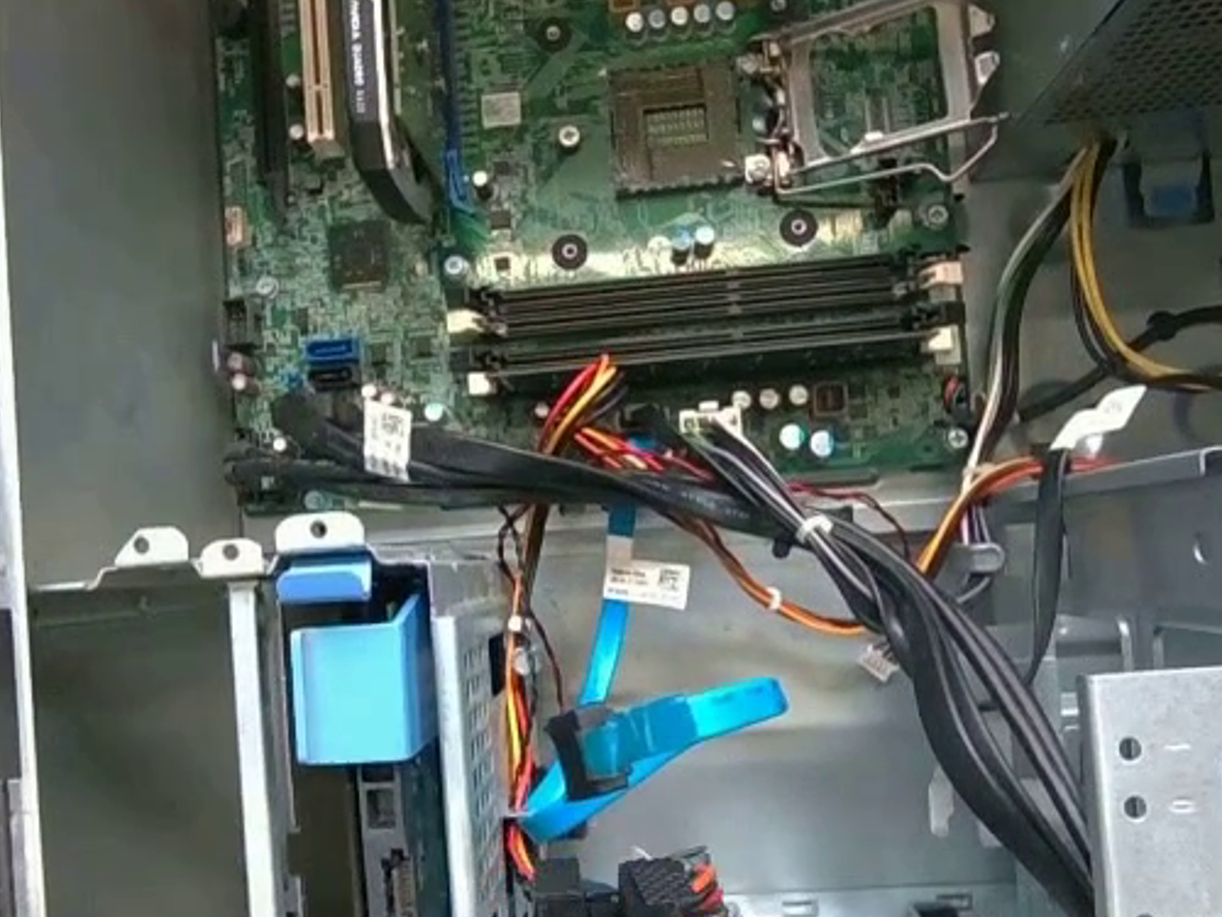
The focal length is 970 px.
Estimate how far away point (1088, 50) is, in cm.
23.6
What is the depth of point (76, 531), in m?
0.23
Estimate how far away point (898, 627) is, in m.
0.24
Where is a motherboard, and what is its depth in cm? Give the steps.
Pixel: (524, 155)
Edge pixels: (226, 207), (961, 207)
Apparent size = 961 - 226 = 735 px
Physical size: about 24.3 cm
Depth = focal length * physical size / apparent size = 970 * 24.3 / 735 = 32.1 cm
